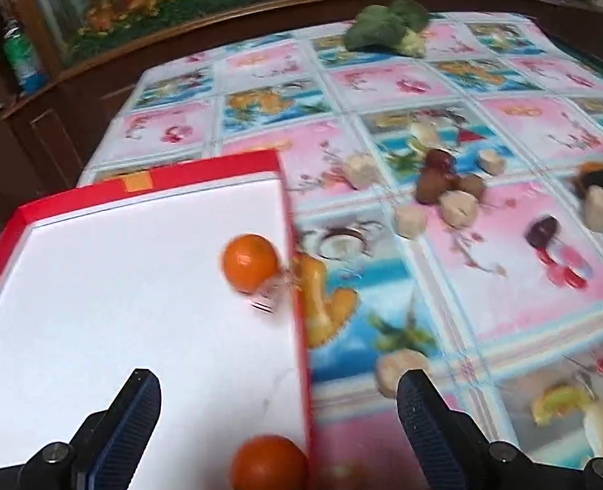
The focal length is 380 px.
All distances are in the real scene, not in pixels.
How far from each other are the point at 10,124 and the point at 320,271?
4.780 feet

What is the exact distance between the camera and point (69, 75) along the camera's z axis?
1.160 m

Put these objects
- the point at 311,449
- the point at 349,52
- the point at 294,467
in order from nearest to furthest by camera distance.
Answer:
the point at 294,467 < the point at 311,449 < the point at 349,52

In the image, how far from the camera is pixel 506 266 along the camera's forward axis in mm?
224

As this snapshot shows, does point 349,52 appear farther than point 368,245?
Yes

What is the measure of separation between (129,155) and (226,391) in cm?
32.5

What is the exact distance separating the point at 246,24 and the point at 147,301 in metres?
1.262

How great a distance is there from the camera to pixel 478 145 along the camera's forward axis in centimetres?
32.5

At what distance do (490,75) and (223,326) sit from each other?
472 mm

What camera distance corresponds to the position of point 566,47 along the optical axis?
54.0cm

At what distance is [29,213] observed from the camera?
1.016 feet

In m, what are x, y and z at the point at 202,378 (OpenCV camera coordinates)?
(-0.053, 0.072, 0.195)

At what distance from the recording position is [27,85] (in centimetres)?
111.0

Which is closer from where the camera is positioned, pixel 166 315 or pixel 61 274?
pixel 166 315

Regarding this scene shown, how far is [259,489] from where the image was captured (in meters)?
0.127

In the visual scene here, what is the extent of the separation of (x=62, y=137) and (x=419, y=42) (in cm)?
137.8

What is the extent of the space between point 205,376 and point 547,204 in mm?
276

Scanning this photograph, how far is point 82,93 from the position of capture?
1.238m

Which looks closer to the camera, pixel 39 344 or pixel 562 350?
pixel 562 350

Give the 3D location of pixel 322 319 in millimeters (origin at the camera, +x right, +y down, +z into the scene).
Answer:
(12, 43, 220)

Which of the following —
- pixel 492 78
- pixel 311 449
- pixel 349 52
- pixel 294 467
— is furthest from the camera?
pixel 349 52

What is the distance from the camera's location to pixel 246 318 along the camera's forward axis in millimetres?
221

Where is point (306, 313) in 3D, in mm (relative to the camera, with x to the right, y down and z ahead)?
(3, 40, 225)
